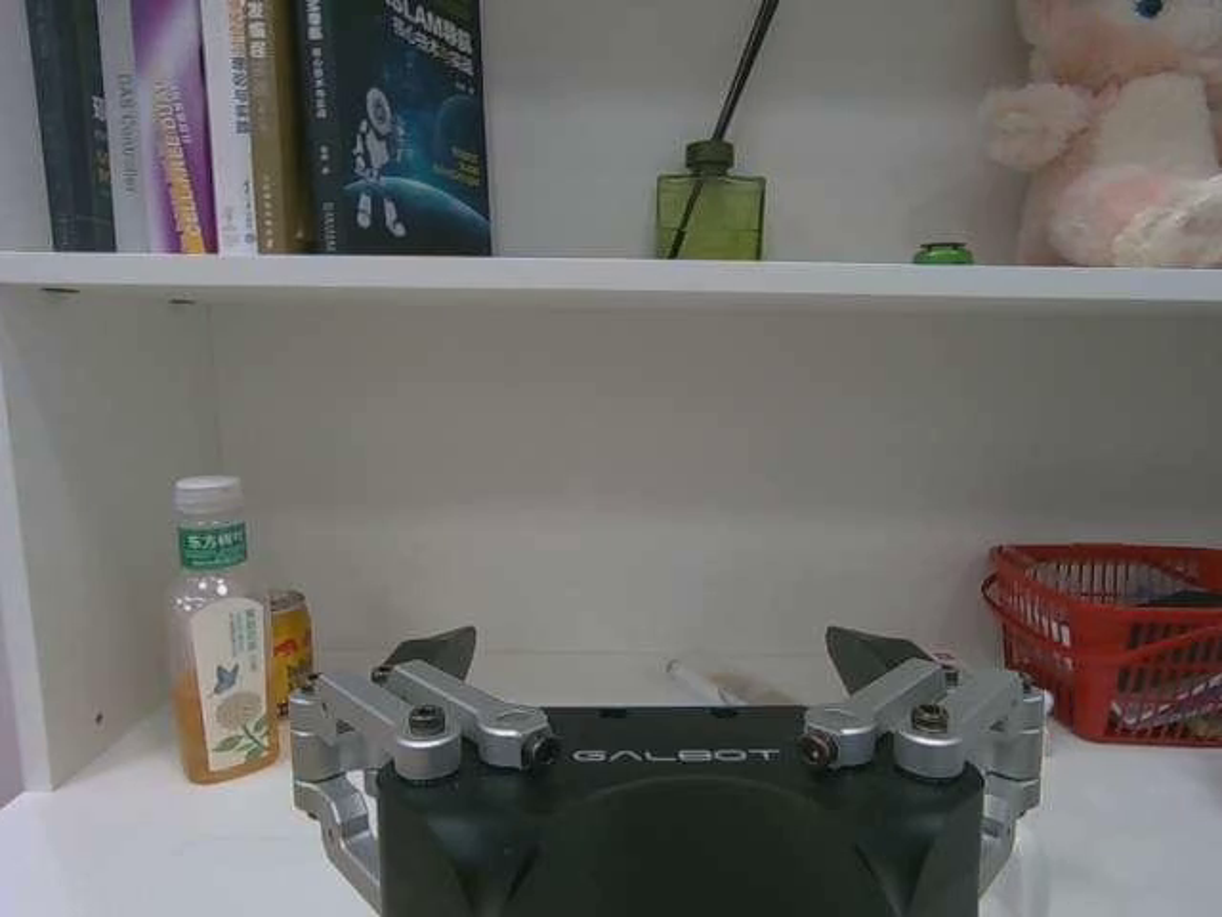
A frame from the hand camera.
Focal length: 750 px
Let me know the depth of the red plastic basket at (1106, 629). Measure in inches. approximately 21 inches
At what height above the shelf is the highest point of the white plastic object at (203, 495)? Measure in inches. approximately 8 inches
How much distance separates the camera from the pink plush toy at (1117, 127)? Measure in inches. approximately 21 inches
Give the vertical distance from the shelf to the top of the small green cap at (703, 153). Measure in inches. approximately 17 inches
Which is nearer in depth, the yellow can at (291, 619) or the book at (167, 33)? the book
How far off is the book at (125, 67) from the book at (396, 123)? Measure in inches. approximately 7 inches
